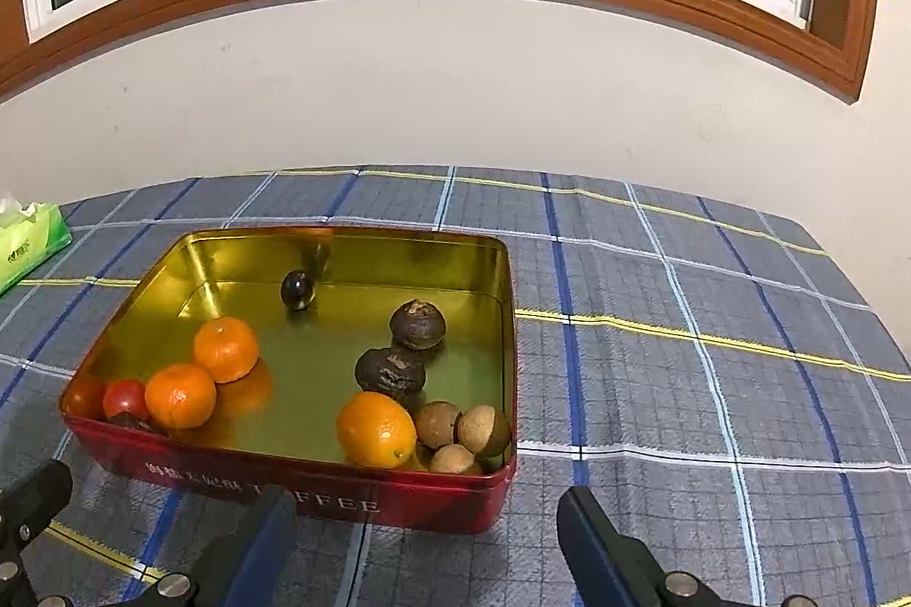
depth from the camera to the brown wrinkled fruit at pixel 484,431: 0.203 metres
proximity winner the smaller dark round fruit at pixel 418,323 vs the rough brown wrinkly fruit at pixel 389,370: The rough brown wrinkly fruit
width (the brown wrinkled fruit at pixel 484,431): 0.025 metres
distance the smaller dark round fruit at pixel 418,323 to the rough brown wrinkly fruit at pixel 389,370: 0.049 metres
